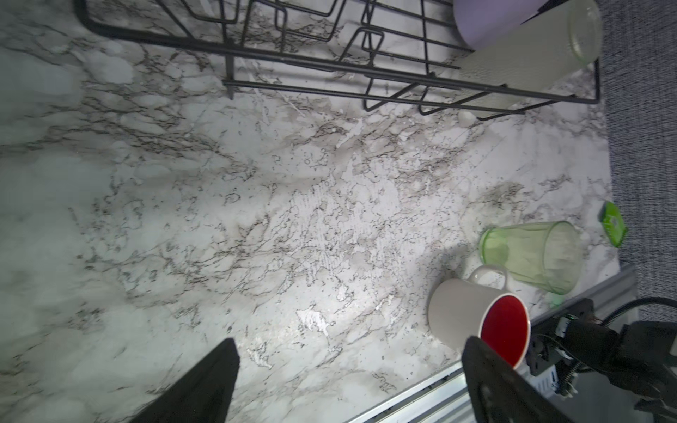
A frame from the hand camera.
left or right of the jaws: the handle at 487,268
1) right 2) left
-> 1) right
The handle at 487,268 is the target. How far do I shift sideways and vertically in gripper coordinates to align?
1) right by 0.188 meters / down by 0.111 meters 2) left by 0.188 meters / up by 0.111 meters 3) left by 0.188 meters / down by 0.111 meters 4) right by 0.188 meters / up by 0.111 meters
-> 1) right by 0.188 meters / down by 0.111 meters
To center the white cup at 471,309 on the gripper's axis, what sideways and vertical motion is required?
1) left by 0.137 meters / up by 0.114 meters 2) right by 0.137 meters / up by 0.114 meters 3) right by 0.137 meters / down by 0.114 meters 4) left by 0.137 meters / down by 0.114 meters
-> 3) right by 0.137 meters / down by 0.114 meters
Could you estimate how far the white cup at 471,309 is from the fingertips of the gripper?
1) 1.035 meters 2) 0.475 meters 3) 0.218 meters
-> 3) 0.218 meters
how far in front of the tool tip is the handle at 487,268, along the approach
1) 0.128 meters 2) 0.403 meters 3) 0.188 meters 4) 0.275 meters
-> 3) 0.188 meters
